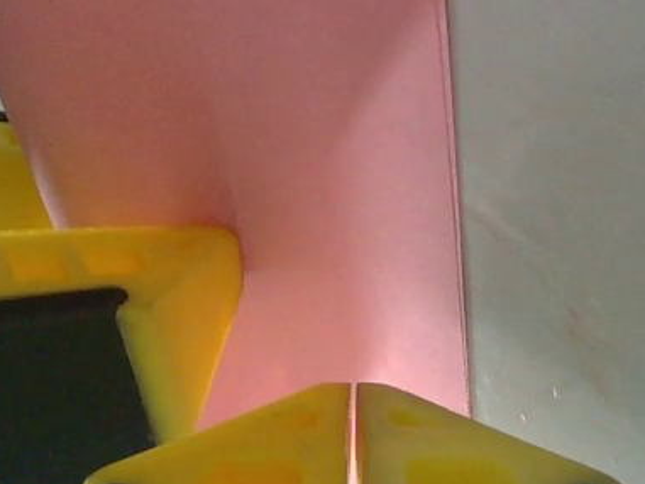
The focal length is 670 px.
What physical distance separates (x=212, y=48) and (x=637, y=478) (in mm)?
92

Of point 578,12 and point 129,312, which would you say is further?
point 129,312

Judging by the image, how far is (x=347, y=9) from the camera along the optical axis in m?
0.088

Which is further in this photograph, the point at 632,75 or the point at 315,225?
the point at 315,225

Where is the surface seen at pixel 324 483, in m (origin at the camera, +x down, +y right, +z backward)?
(0.023, 0.000, -0.067)

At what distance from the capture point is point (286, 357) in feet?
0.485

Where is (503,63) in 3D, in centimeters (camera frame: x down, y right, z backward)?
(-2.1, 2.1, -7.4)

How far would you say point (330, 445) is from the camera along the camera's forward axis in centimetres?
7.5

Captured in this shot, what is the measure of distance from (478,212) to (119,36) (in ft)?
0.235

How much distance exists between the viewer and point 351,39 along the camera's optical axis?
9.1 cm

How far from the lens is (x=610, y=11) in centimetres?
6.3

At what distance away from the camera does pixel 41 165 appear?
0.452 feet

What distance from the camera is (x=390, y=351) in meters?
0.122

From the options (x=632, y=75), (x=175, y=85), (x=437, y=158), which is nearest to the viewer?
(x=632, y=75)

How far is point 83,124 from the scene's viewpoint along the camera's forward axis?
129mm

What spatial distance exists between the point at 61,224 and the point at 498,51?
0.350 ft

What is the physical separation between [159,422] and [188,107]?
0.177 feet

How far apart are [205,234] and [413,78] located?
5.6 centimetres

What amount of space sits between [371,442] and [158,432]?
1.80 inches

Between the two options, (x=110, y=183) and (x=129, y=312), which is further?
(x=110, y=183)

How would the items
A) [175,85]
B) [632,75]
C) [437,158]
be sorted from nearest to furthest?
[632,75]
[437,158]
[175,85]

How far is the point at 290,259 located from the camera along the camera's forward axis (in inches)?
5.05

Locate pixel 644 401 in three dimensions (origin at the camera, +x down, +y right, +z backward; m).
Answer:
(0.021, 0.042, -0.087)
